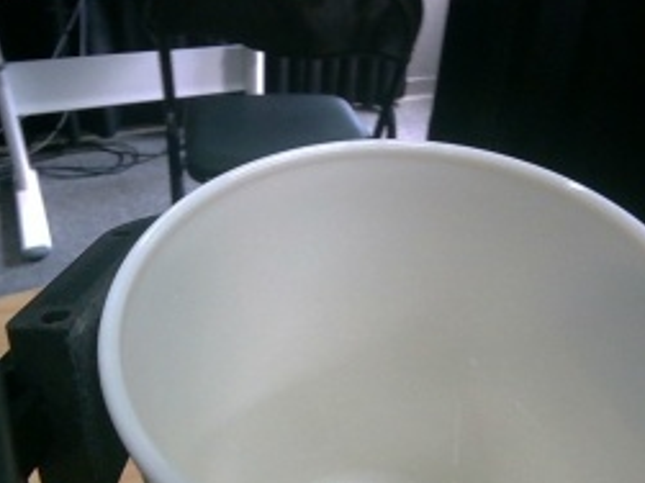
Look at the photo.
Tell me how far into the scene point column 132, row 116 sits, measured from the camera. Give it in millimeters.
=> 2051 millimeters.
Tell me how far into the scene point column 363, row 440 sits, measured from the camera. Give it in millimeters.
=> 123 millimeters.
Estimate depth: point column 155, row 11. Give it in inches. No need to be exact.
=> 36 inches.
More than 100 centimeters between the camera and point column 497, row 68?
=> Yep.
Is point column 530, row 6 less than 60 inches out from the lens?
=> Yep.
